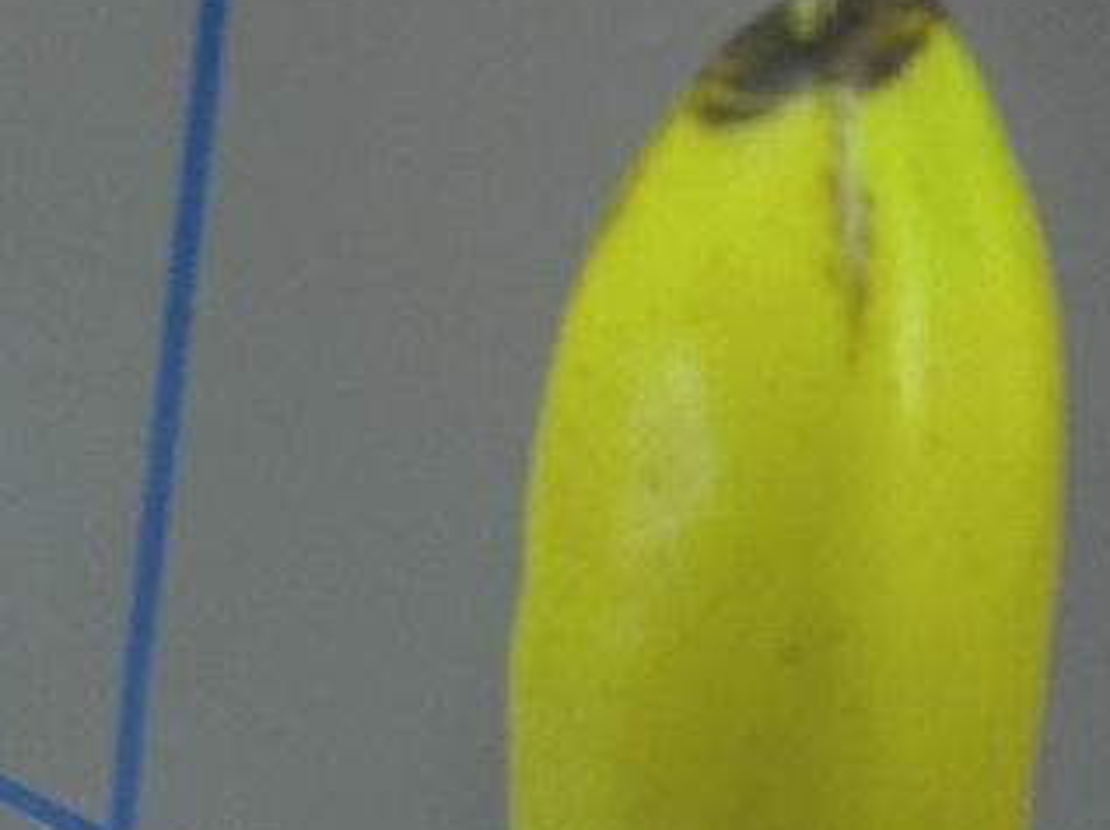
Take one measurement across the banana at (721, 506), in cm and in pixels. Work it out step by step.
Real size ≈ 3.9 cm
Endpoints: (530, 497), (1058, 523)
Apparent size = √((1058 - 530)² + (523 - 497)²) = 529 px
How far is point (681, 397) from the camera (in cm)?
11.2
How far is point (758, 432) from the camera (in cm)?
10.9
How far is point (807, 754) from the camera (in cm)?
10.9
